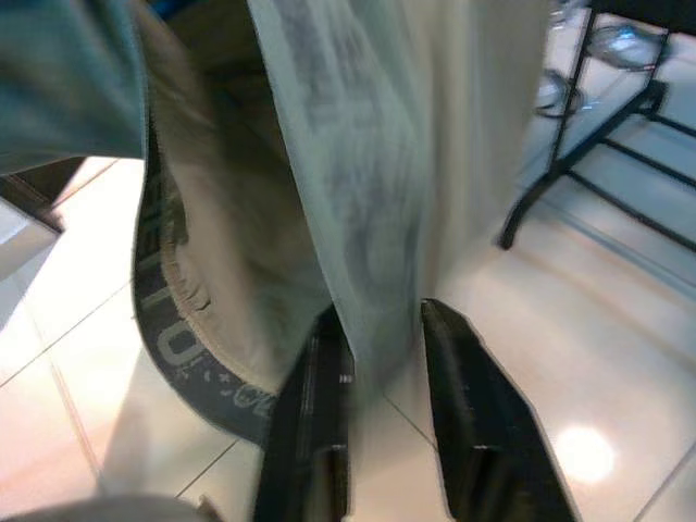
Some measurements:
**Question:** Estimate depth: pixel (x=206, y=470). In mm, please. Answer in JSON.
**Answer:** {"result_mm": 824}

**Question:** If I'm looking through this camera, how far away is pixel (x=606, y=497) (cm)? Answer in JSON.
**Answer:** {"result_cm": 67.0}

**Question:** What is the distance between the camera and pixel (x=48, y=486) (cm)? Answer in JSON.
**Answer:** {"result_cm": 87.3}

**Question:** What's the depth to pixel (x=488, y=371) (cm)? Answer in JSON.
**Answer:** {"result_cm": 8.0}

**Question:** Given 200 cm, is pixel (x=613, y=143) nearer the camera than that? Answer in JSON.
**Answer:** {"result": true}

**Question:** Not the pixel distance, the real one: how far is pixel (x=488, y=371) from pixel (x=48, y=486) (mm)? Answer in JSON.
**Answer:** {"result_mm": 1091}

